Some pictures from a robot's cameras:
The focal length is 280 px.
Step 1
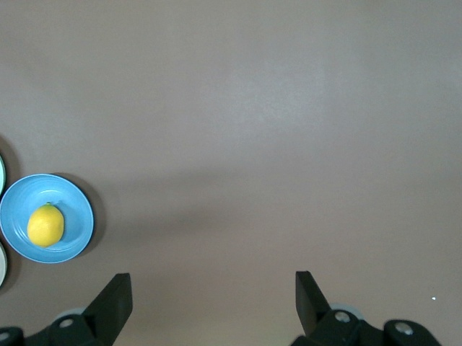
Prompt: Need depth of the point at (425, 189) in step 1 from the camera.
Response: 61.3 cm.

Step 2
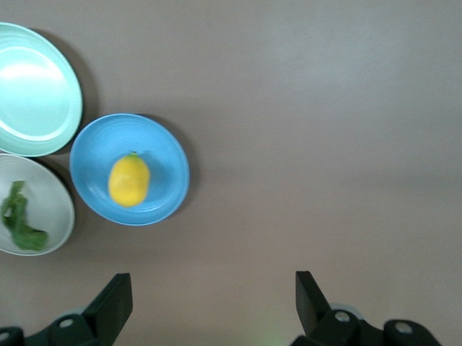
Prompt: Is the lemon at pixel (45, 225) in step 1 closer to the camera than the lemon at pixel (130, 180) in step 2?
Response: No.

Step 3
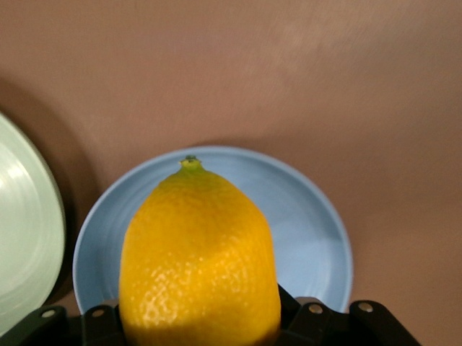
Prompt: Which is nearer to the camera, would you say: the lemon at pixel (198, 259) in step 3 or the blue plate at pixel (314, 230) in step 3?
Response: The lemon.

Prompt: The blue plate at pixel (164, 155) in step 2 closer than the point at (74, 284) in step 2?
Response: Yes.

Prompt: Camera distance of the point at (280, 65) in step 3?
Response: 19.2 cm.

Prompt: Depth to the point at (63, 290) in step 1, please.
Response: 63.8 cm.

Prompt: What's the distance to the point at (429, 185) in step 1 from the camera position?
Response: 61.2 cm.

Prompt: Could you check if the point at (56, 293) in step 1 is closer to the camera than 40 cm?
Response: No.

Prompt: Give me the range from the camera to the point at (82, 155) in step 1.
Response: 59.7 cm.

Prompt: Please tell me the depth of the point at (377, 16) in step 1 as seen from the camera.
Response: 56.3 cm.

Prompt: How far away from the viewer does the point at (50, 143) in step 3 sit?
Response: 19.8 cm.

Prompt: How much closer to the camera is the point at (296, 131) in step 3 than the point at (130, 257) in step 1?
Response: 42.7 cm.

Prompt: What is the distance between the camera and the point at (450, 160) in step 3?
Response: 21.0 cm.

